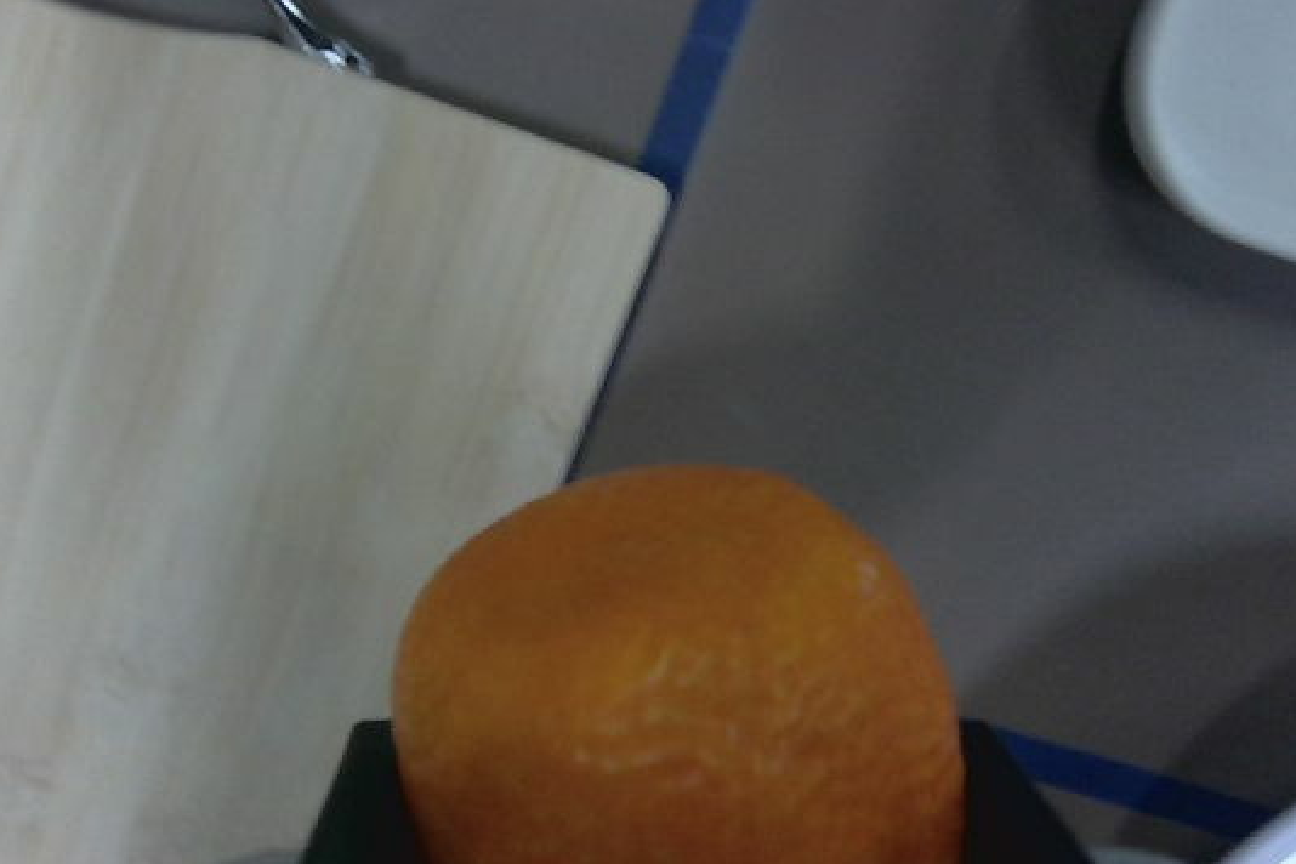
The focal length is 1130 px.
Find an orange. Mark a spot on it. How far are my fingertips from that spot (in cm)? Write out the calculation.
Where the fingertips would meet: pixel (664, 774), depth ≈ 16.0 cm
Orange: pixel (675, 724), depth ≈ 11.9 cm
Forward = object depth - fingertip depth = 11.9 - 16.0 = -4.1 cm
Right of the fingertips ≈ -0.2 cm
Down from the fingertips ≈ -2.0 cm
Straight-line distance = sqrt(forward^2 + right^2 + down^2) = sqrt((-4.1)^2 + (-0.2)^2 + (-2.0)^2) = 4.6 cm
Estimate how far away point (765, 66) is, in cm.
21.0
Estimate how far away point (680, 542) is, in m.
0.14
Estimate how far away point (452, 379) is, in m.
0.21
